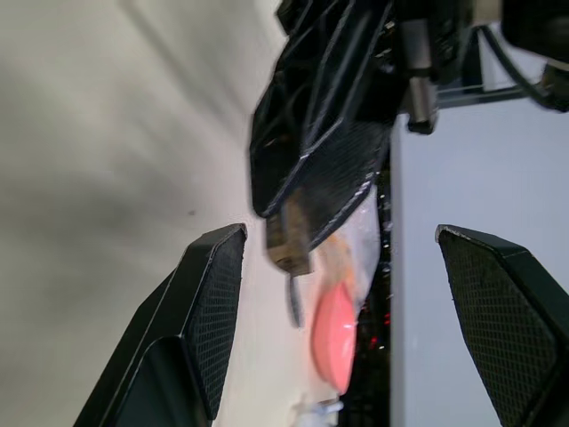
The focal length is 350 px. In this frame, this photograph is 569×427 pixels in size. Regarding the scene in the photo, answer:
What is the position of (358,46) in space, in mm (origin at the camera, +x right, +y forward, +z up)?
(20, 89, 43)

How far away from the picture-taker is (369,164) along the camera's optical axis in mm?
109

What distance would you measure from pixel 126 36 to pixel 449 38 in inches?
5.52

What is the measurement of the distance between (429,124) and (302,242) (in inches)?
3.49

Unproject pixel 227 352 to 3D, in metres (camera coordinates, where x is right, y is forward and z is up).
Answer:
(-0.012, 0.079, -0.032)

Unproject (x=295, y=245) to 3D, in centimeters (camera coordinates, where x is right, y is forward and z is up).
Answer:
(0.4, 10.4, -0.9)

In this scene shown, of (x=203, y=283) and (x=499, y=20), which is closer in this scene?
(x=203, y=283)

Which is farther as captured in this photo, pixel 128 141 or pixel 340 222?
pixel 128 141

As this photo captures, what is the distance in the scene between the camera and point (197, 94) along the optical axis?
204 millimetres

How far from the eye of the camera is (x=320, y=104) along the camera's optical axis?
8.4cm

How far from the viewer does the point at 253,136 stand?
0.097m

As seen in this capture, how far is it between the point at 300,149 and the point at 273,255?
0.116 feet

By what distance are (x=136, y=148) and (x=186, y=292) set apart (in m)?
0.116

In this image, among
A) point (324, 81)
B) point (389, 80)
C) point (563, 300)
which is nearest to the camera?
point (563, 300)

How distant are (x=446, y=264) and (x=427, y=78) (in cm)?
7.1

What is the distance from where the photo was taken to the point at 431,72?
0.407 ft

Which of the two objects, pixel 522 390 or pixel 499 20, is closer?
pixel 522 390

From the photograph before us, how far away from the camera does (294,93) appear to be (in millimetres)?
89

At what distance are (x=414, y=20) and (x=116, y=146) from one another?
0.126 meters

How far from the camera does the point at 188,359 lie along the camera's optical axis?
0.201 ft

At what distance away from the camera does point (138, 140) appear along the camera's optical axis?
0.531ft

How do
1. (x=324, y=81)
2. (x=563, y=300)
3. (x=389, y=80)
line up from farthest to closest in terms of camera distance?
(x=389, y=80) → (x=324, y=81) → (x=563, y=300)

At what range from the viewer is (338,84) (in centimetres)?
8.6
